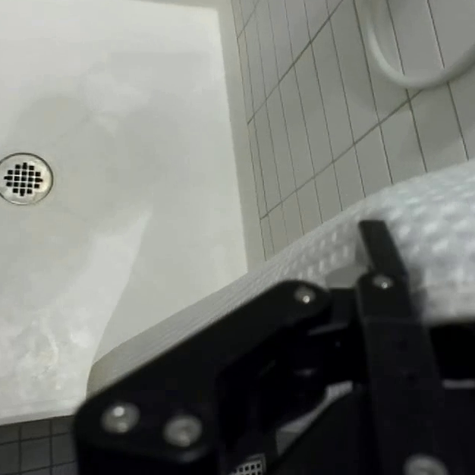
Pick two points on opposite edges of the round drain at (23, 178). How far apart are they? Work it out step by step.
Actual size ≈ 11.9 cm
Edge pixels: (23, 153), (23, 205)
Size in the image = 205 − 153 = 52 px
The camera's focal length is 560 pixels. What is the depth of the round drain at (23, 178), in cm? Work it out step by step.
Distance from the camera = focal length × actual size ÷ size in the image = 560 × 11.9 ÷ 52 = 128.2 cm
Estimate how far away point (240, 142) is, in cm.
142.1
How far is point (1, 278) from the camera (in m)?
1.129
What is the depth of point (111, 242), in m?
1.238
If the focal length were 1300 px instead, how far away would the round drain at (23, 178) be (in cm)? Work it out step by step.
Distance from the camera = focal length × actual size ÷ size in the image = 1300 × 11.9 ÷ 52 = 297.5 cm
